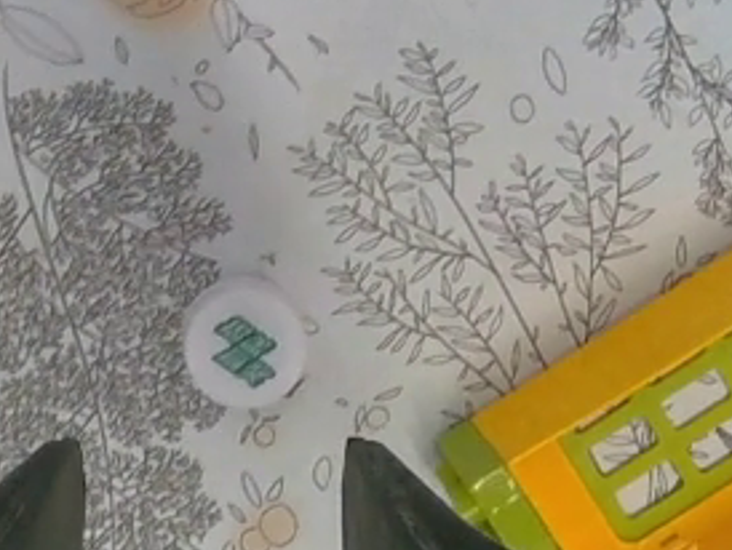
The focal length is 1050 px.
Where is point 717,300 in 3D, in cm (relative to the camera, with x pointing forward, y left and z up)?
(25.6, -8.0, -0.6)

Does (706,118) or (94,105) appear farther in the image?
(706,118)

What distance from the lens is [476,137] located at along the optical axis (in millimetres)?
257

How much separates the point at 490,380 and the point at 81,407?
0.102 metres

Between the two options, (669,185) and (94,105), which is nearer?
(94,105)

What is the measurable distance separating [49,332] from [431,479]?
0.338 ft

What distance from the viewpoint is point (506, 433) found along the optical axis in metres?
0.251

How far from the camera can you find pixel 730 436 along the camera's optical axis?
282 millimetres

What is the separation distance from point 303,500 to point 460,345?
5.6cm

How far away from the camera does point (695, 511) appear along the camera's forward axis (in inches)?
11.05

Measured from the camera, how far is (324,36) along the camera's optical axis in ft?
0.807

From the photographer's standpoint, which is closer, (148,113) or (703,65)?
(148,113)

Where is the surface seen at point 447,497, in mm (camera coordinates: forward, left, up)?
(269, -20, -57)

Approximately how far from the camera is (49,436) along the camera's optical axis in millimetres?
251

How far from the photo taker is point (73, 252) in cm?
24.4

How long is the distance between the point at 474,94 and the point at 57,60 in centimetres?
9.7

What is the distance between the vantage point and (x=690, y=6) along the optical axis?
0.260 m

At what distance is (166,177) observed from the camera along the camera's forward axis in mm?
245

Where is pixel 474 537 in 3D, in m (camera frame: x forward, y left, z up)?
(0.105, -0.011, -0.026)

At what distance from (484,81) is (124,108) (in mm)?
85

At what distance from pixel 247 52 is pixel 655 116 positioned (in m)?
0.099
